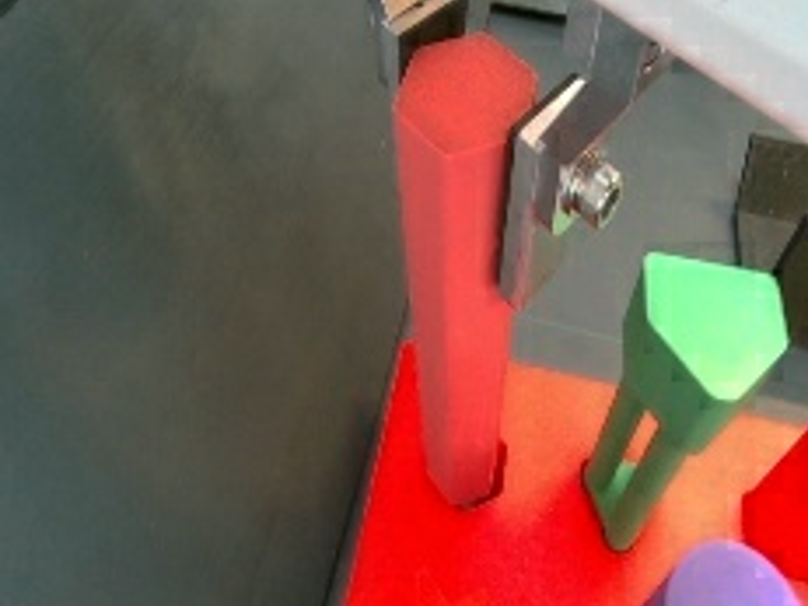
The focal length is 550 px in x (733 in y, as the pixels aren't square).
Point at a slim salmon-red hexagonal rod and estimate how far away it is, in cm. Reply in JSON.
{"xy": [459, 103], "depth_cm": 11.9}
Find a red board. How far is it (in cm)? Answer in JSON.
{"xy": [557, 597], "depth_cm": 22.2}
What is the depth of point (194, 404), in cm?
22.9
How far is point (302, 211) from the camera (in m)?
0.291
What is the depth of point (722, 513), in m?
0.238
